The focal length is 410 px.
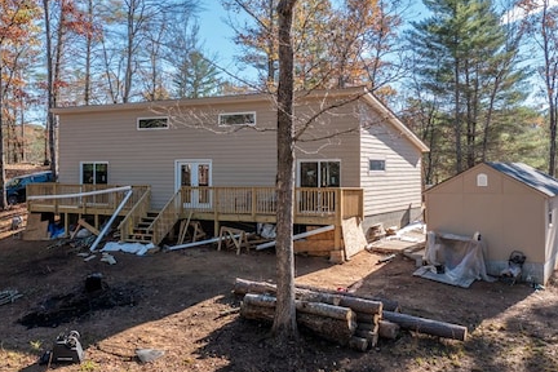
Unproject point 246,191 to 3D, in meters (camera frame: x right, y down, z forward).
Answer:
(-0.94, 0.15, 11.49)

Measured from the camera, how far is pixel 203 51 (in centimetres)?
2468

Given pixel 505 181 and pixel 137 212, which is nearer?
pixel 505 181

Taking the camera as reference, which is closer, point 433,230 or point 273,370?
point 273,370

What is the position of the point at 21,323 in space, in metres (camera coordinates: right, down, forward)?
(-4.31, 2.29, 6.77)

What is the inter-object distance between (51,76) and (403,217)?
49.5 ft

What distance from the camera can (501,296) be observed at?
809cm

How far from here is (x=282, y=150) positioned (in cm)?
548

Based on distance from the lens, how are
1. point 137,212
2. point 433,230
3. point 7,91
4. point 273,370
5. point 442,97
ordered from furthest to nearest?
point 442,97 > point 7,91 > point 137,212 > point 433,230 > point 273,370

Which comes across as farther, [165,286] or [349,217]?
[349,217]

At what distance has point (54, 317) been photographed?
22.9 ft

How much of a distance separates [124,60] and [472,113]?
1940 cm

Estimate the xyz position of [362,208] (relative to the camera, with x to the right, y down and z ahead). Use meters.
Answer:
(2.26, 0.60, 11.53)

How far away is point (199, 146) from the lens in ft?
43.3

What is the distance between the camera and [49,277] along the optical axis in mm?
9382

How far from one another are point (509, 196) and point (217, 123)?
8190mm

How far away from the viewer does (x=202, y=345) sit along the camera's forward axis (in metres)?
5.65

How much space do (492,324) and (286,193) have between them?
3.95m

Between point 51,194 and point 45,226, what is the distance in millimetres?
1053

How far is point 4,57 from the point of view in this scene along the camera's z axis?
61.3 ft

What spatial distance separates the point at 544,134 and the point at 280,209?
2543cm

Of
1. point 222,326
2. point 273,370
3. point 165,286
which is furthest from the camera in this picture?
point 165,286

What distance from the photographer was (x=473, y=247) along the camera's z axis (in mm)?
9150
